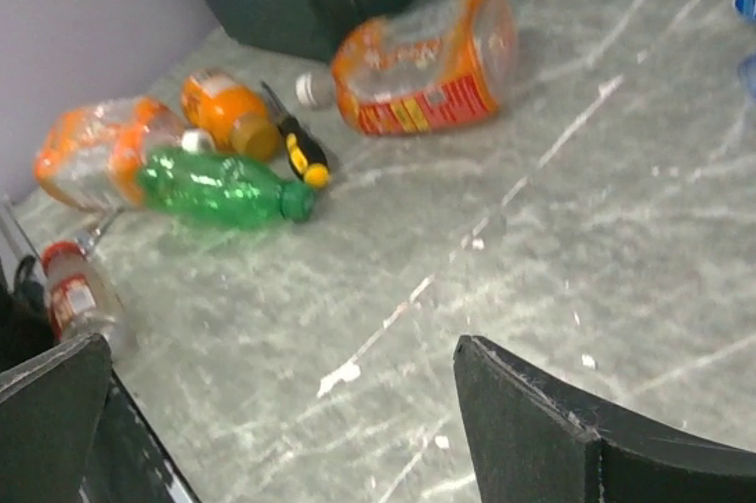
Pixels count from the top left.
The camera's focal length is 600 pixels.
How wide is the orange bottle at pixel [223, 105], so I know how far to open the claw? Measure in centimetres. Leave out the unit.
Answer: 5.4
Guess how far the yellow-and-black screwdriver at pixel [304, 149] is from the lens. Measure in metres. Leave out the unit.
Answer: 0.511
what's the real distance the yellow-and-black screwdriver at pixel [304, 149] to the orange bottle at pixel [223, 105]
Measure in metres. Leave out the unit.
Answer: 0.102
